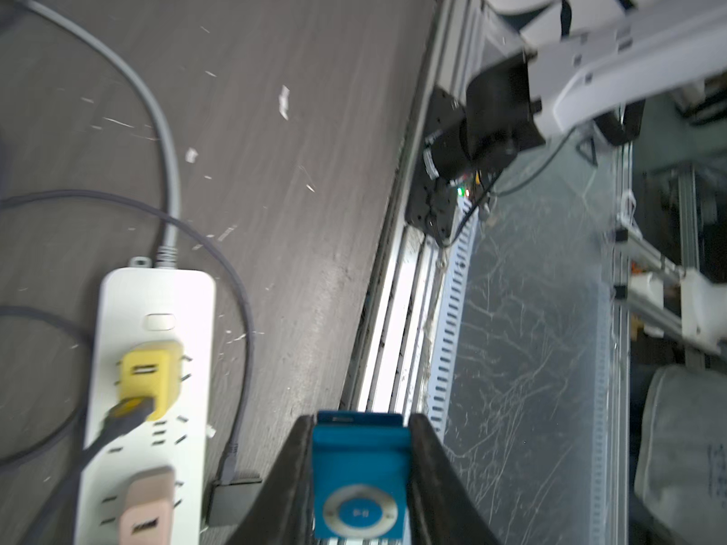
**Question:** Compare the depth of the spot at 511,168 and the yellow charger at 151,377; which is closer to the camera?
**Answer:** Going with the yellow charger at 151,377.

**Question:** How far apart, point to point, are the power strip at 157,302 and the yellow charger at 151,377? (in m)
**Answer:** The distance is about 0.066 m.

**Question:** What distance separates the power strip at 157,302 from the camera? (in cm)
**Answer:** Estimated at 23.0 cm.

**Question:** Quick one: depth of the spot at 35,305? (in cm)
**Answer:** Roughly 21.5 cm from the viewpoint.

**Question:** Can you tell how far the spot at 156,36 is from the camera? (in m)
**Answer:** It's roughly 0.269 m from the lens.

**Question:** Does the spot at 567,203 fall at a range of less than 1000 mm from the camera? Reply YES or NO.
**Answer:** YES

